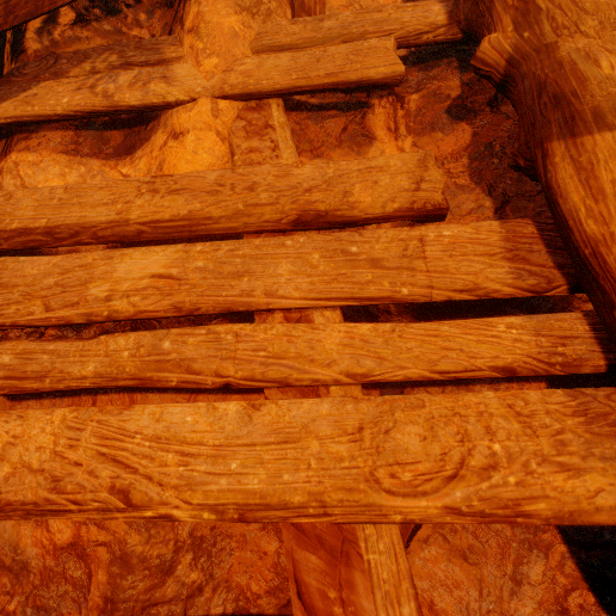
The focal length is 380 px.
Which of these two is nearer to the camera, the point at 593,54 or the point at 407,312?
the point at 593,54

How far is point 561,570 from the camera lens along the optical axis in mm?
1068

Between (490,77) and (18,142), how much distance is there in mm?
1977

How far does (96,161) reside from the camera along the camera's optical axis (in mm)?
1718

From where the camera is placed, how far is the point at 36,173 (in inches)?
65.0

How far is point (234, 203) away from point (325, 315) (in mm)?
463

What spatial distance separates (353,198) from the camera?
1.15 meters

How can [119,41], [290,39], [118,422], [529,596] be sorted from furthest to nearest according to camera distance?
[119,41], [290,39], [529,596], [118,422]

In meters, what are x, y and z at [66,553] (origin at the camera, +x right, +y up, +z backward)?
(-0.74, -0.75, -1.13)

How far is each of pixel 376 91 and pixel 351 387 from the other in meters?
1.50

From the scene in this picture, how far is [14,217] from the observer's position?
1246 millimetres

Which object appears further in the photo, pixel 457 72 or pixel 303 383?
pixel 457 72

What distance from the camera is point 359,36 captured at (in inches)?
64.8

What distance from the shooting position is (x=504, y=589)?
1.07m

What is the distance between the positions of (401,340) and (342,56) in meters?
1.26

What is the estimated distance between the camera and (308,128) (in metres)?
1.73

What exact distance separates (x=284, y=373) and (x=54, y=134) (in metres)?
1.69

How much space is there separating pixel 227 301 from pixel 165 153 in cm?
86

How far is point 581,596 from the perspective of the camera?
103 cm

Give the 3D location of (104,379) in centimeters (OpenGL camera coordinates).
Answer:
(-52, -18, -96)

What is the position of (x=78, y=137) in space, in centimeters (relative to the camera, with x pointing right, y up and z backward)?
(-108, 80, -175)

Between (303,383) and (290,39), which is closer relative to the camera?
(303,383)

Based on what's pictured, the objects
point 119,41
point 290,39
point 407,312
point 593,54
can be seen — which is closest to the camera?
point 593,54
